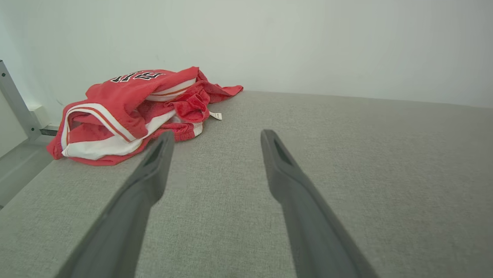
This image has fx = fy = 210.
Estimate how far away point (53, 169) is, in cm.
31.5
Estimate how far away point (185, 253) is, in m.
0.204
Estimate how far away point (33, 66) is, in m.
0.777
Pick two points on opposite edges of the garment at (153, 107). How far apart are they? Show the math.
Physical size ~ 29.9 cm
Edges: (49, 143), (219, 85)
Size in the image = sqrt((219 - 49)**2 + (143 - 85)**2) = 180 px
